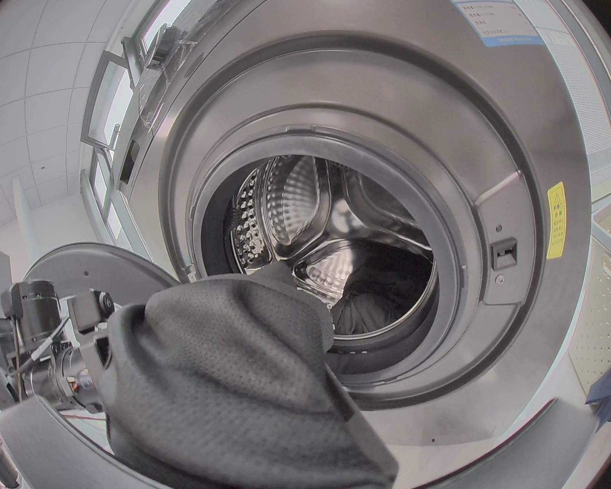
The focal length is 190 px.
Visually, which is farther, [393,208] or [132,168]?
[393,208]

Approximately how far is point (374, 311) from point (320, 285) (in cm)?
20.7

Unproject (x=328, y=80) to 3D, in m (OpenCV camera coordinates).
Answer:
(0.018, -0.115, 0.107)

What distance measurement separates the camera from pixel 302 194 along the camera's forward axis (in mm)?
477

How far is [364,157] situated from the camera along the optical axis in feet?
0.393

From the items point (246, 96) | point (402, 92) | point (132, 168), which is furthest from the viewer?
point (132, 168)

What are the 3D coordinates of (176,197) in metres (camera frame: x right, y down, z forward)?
(-0.174, -0.066, 0.219)

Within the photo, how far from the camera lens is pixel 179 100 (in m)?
0.146

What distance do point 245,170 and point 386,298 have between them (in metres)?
0.381

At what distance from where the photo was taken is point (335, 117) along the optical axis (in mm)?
119

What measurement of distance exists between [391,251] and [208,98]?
44.3 cm

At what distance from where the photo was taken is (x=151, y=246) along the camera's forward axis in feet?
1.003

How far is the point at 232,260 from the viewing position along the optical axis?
12.35 inches

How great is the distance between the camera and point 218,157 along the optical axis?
16.5cm

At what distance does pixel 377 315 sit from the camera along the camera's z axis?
0.382 meters

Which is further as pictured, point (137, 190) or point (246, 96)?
point (137, 190)

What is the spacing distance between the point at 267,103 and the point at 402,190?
12.5cm

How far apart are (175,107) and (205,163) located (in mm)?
77

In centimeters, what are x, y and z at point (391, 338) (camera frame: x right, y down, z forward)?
(12.5, 13.2, 24.0)

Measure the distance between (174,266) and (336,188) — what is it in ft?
1.208

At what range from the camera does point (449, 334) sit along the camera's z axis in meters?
0.142

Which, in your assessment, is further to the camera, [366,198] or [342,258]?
[342,258]

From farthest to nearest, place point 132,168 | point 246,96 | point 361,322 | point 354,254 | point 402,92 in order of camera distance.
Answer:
1. point 354,254
2. point 361,322
3. point 132,168
4. point 246,96
5. point 402,92
